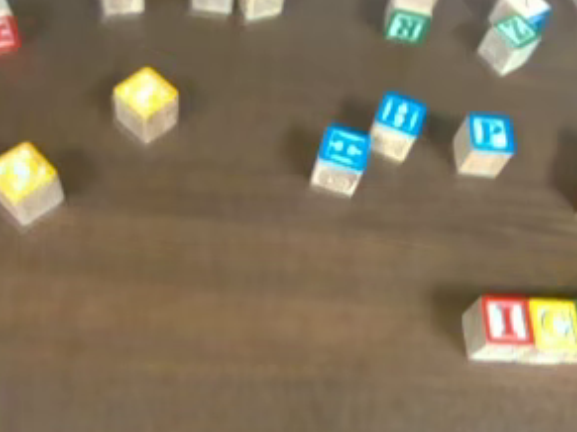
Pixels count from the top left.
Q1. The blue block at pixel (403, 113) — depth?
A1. roughly 43.9 centimeters

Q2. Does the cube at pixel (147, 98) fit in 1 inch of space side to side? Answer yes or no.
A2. no

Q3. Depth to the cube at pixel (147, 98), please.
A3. roughly 41.2 centimeters

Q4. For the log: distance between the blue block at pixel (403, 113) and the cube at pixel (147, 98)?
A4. roughly 17.0 centimeters

